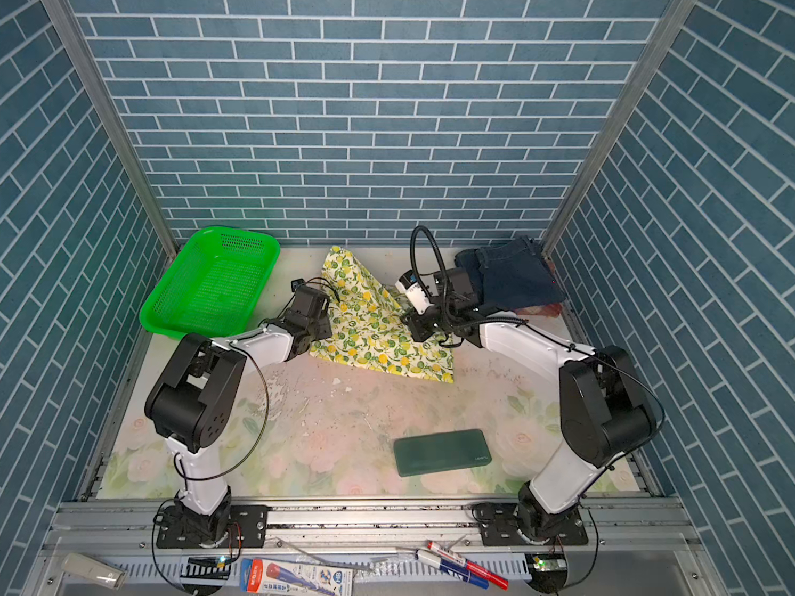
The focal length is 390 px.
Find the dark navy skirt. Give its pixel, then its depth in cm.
(518, 274), 109.4 cm
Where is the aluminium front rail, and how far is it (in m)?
(79, 542), 0.756 m
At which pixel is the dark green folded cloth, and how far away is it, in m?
(465, 448), 0.841 m
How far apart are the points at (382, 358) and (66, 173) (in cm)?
80.0
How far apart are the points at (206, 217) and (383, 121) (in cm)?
59.9
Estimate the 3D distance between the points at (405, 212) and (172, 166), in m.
0.665
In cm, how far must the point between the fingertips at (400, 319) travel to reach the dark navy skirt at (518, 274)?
39.9
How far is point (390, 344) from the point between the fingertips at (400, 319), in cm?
9.5
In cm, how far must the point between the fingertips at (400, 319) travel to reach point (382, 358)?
11.8
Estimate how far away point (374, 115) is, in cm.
95.0
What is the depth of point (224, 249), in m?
1.198
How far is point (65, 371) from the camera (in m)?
0.789
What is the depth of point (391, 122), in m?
0.960
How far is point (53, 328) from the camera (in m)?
0.758
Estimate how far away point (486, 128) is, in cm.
97.5
